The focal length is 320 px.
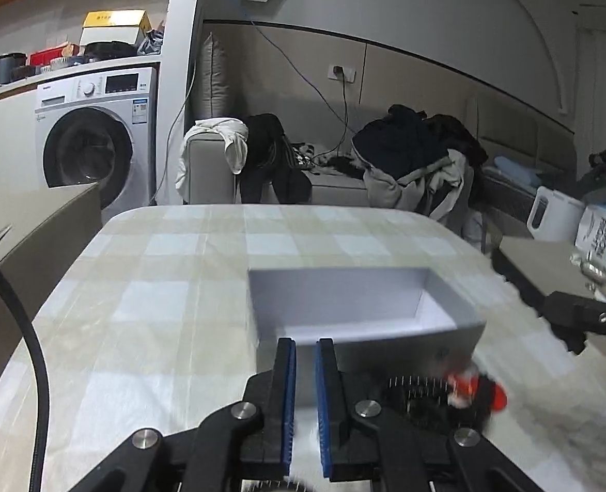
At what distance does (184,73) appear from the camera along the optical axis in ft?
3.760

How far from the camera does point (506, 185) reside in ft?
5.822

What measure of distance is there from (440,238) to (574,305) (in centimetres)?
47.2

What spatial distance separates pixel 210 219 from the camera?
54.2 centimetres

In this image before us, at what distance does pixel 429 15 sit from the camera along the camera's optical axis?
169.7 cm

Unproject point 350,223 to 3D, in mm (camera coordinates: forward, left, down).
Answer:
(594, -88, -42)

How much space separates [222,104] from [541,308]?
1.483m

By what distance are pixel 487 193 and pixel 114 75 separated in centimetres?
227.5

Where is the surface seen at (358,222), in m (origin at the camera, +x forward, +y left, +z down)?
(0.606, -0.107, -0.046)

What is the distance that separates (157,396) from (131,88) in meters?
1.322

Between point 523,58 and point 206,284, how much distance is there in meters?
3.143

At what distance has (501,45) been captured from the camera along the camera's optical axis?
1.868m

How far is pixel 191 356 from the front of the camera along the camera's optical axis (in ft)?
0.797

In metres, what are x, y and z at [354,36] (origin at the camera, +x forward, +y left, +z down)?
(1.690, -0.320, -1.339)

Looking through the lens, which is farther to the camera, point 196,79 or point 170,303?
point 196,79

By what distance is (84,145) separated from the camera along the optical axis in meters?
1.140

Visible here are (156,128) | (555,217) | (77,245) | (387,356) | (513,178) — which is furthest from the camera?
(513,178)

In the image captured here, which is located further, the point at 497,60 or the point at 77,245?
the point at 497,60

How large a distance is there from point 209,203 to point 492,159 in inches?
81.69

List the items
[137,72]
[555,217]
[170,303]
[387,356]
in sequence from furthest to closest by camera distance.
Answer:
[137,72]
[555,217]
[170,303]
[387,356]

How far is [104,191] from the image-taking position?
1160 millimetres

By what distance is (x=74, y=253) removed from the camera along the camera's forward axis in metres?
0.451

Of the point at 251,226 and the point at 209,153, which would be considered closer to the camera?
the point at 251,226
